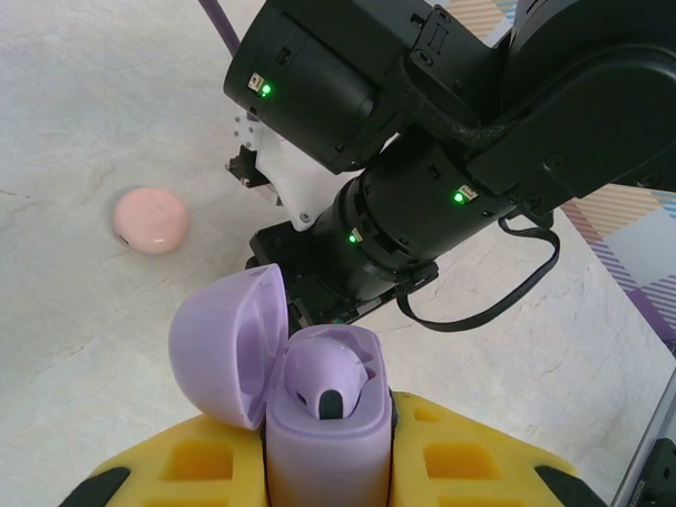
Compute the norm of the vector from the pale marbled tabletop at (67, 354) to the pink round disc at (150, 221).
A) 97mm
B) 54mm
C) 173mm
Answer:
A
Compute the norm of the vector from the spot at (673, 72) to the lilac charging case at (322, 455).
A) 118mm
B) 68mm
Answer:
A
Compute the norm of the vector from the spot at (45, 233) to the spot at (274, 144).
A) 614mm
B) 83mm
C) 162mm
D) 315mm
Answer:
C
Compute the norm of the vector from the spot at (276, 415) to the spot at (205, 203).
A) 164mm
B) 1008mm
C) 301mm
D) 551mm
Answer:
C
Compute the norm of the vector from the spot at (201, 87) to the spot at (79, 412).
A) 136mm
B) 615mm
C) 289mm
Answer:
C
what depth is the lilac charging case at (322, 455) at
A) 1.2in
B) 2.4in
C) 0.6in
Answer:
B
